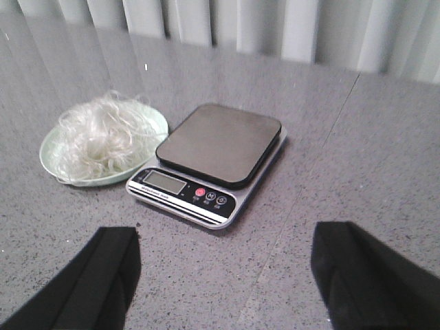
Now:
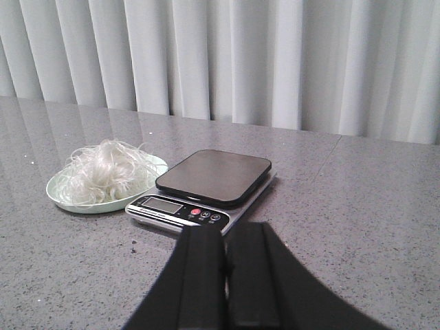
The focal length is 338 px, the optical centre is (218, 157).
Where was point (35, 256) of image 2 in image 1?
[39, 242]
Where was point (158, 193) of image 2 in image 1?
[159, 165]
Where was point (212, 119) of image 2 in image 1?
[213, 44]
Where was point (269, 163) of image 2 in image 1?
[279, 126]
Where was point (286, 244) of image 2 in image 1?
[295, 229]
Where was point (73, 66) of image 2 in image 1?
out of view
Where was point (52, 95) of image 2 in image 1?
[31, 7]
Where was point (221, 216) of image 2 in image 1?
[227, 198]
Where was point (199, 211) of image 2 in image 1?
[203, 191]
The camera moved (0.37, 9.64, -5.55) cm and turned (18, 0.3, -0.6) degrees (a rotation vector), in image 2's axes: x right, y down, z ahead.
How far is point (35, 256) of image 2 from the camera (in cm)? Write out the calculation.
Same point in image 1: (39, 242)
Lens distortion: small
Without the rotation = (39, 242) rotated by (-18, -0.3, 0.6) degrees = (9, 367)
Disparity in y = 367 - 256 = 111 px
Pixels from centre = 367 - 157 = 210 px
Depth = (focal length * move down - pixels from centre * move ahead) / disparity = (338 * 9.64 - 210 * (-5.55)) / 111 = (3258.32 - (-1165.5)) / 111 = 4423.82 / 111 = 39.9 cm
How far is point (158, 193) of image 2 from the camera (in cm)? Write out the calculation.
Same point in image 1: (159, 165)
Lens distortion: small
Without the rotation = (159, 165) rotated by (-18, -0.3, 0.6) degrees = (153, 275)
Disparity in y = 275 - 193 = 82 px
Pixels from centre = 275 - 157 = 118 px
Depth = (focal length * move down - pixels from centre * move ahead) / disparity = (338 * 9.64 - 118 * (-5.55)) / 82 = (3258.32 - (-654.9)) / 82 = 3913.22 / 82 = 47.7 cm
